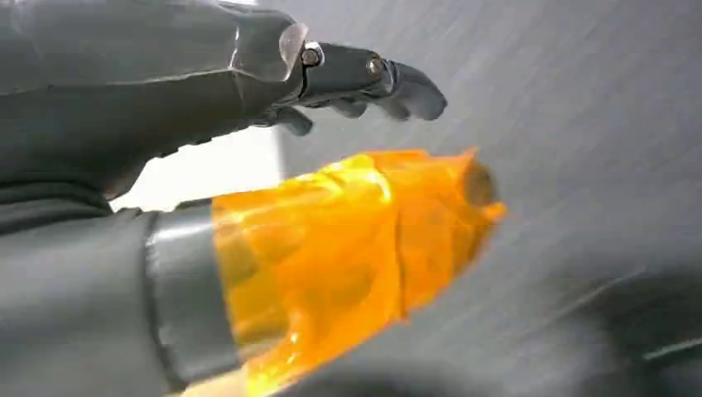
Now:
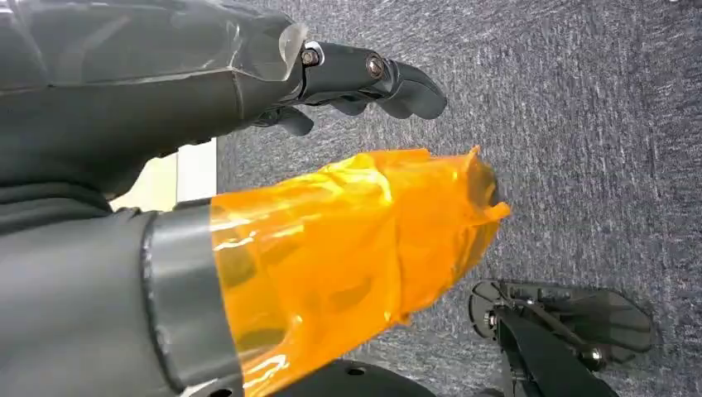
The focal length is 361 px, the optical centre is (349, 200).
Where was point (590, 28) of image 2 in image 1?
out of view
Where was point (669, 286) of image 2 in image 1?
out of view
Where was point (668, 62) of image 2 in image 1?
out of view
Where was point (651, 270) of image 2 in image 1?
out of view
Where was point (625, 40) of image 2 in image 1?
out of view
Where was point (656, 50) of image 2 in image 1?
out of view
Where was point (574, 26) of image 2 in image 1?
out of view
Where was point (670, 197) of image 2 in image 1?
out of view
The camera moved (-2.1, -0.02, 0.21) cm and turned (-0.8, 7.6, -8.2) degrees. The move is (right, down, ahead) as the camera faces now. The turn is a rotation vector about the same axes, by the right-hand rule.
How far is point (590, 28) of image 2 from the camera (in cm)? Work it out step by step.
Same point in image 1: out of view, so can't triangulate
Estimated depth ≈ 48.2 cm
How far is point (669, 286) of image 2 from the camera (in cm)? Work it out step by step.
Same point in image 1: out of view, so can't triangulate
Estimated depth ≈ 42.3 cm
